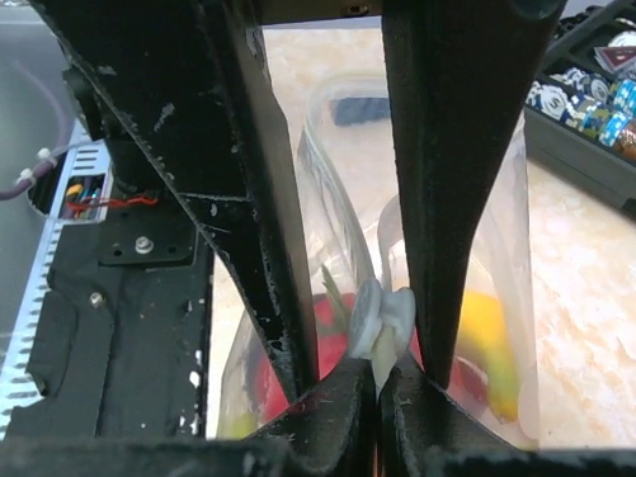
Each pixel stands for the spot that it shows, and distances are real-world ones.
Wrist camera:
Query: The point at (574, 296) to the point at (218, 317), how far? Tell me briefly.
Result: Around 27.9 cm, point to point.
Query: Compute the depth of the point at (375, 180) in camera coordinates. Tell me briefly.
Result: It's about 50.3 cm away.
Query: I'd like the distance from the camera to the point at (476, 185). Tell me briefly.
Result: Around 7.5 cm.
Query: From the camera's point of view, which is nearer: the point at (70, 333) or the point at (279, 9)? Tell me briefly.
Result: Going with the point at (279, 9).
Query: What's the camera depth reading for the point at (574, 296)? Tell me briefly.
Result: It's roughly 41.8 cm from the lens.
Query: What's the as-the-crow-flies distance from the point at (375, 180) to the point at (279, 9)? Tell me briefly.
Result: It comes to 39.3 cm.
